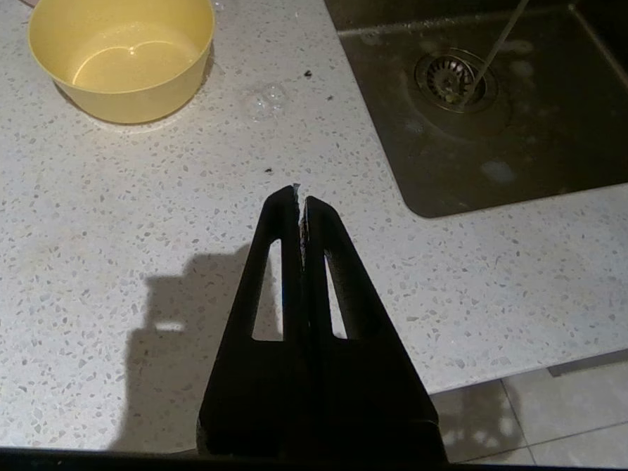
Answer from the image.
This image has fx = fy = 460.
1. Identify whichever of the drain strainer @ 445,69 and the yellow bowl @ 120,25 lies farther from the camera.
drain strainer
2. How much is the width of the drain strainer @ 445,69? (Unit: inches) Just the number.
4.4
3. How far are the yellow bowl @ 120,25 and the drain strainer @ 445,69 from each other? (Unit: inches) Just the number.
19.0
